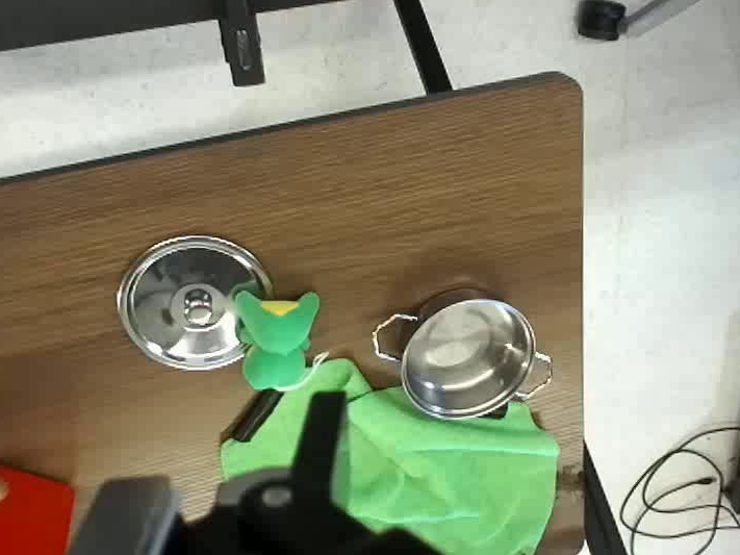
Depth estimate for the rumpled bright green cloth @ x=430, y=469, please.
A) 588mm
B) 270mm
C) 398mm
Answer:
A) 588mm
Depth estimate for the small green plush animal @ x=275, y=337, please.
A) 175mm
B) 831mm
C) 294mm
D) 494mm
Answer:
D) 494mm
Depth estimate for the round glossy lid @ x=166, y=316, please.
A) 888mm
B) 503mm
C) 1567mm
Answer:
B) 503mm
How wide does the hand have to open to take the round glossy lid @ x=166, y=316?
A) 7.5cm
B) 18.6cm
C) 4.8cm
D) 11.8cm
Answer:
A) 7.5cm
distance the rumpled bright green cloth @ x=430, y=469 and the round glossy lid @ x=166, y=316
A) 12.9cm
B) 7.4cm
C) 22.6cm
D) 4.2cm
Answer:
C) 22.6cm
